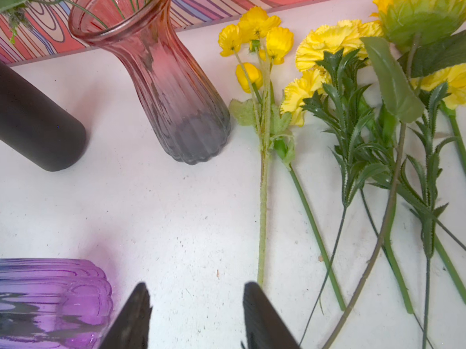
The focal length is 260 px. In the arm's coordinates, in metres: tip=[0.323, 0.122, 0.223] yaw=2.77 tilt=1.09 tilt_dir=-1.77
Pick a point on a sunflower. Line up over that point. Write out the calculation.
Sunflower: pixel (429, 2)
Where the gripper would land: (262, 323)
Error right in the picture ≈ 0.200 m
Error up in the picture ≈ 0.234 m
Picture right, in the arm's axes = (cos(yaw), sin(yaw)) = (cos(2.77), sin(2.77)) = (-0.932, 0.363)
Picture up, in the arm's axes = (-sin(yaw), cos(yaw)) = (-0.363, -0.932)
Move = error right * picture right + error up * picture up = 0.200 * (-0.932, 0.363) + 0.234 * (-0.363, -0.932) = (-0.271, -0.145) m
New position = tip + move = (0.323, 0.122) + (-0.271, -0.145) = (0.052, -0.023) m
Distance to move = sqrt((-0.271)^2 + (-0.145)^2) = 0.307 m
Lined up already (within 0.02 m)? 0.307 >= 0.02, so no
